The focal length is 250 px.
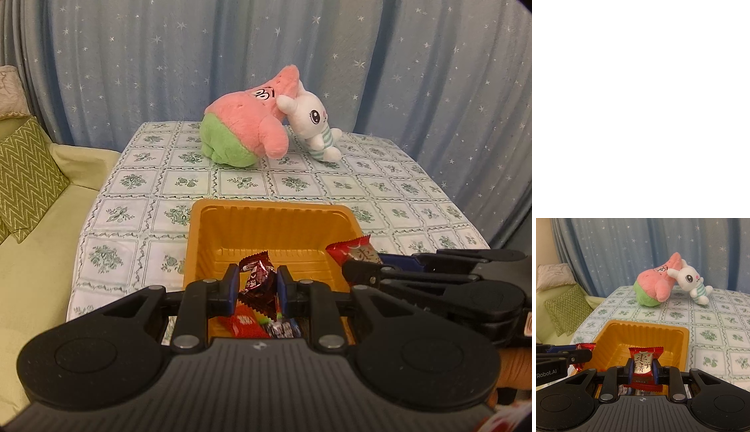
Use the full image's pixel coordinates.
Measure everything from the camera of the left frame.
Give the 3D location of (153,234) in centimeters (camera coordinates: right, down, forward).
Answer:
(-14.7, 3.3, 32.3)

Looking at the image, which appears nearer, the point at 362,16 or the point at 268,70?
the point at 362,16

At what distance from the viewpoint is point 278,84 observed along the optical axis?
44.6 cm

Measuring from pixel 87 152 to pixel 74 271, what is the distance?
0.72 meters

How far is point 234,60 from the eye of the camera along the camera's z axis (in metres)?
0.70

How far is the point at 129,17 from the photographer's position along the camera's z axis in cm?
54.3

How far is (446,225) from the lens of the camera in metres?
0.43

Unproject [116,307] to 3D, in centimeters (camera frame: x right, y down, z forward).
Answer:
(-5.1, 3.5, 7.3)

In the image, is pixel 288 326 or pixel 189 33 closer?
pixel 288 326

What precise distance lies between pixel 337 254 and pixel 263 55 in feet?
2.17

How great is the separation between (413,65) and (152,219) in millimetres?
837

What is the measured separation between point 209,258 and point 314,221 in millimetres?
145

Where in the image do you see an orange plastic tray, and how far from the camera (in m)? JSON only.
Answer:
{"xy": [233, 229], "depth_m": 0.314}

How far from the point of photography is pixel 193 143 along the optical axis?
0.53m

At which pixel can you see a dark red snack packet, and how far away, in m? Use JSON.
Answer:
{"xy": [257, 278], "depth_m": 0.140}

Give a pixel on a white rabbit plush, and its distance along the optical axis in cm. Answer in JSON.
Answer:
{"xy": [313, 123], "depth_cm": 45.4}

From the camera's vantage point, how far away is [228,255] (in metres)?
0.32

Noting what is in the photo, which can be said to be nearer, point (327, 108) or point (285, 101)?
point (285, 101)

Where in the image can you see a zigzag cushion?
[26, 179]

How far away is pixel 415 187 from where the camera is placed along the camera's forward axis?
0.52 metres

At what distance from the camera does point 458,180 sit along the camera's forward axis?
0.77 meters
